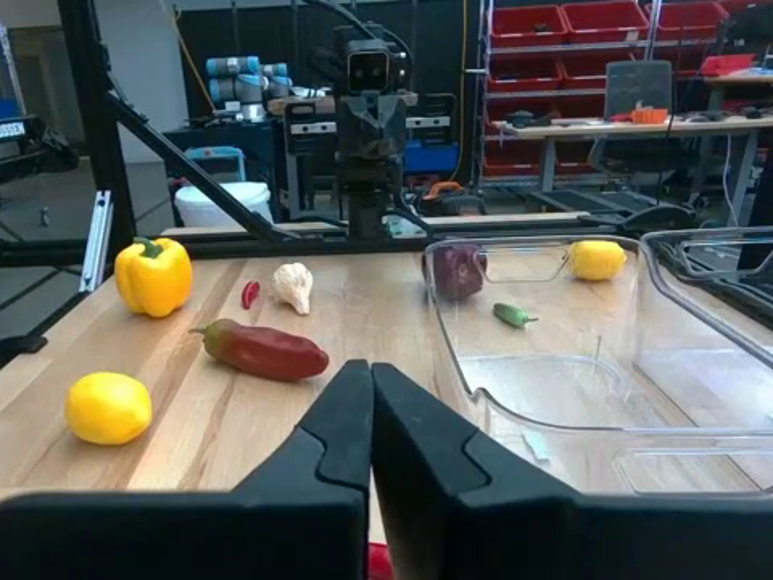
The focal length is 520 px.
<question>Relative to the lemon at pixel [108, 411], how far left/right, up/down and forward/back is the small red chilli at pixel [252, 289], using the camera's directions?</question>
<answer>right 2.4 inches, up 3.4 inches and forward 10.6 inches</answer>
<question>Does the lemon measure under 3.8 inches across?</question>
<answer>yep</answer>
